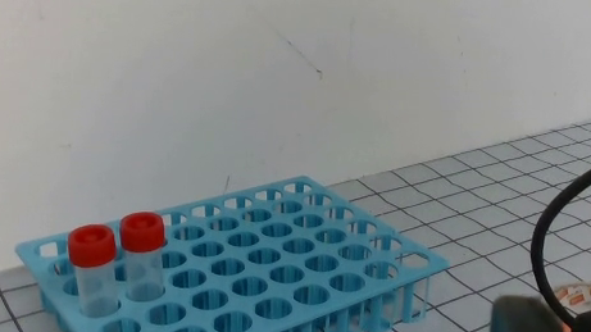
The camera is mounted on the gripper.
gripper opening for the red cap at (141, 228): 29 millimeters
